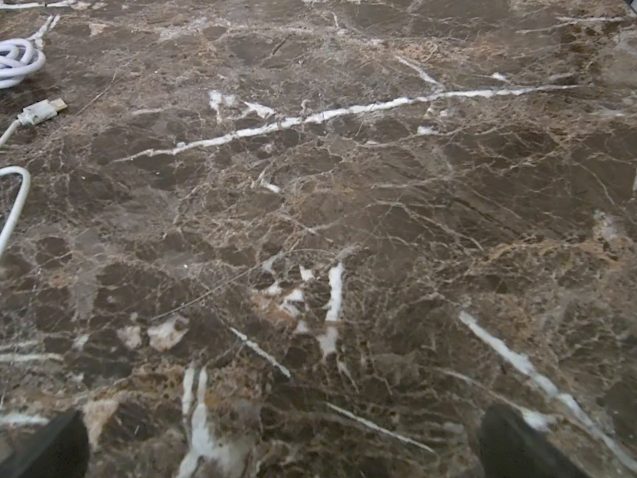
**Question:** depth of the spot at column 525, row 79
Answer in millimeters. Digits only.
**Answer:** 261

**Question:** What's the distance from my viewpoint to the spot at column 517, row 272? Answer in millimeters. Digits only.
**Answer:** 192

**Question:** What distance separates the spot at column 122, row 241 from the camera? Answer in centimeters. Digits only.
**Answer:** 18.4

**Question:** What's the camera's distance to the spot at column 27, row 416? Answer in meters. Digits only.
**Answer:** 0.146

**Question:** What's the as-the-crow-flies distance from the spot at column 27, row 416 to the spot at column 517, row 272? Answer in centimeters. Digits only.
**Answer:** 20.9

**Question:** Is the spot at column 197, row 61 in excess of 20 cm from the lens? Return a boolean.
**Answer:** True

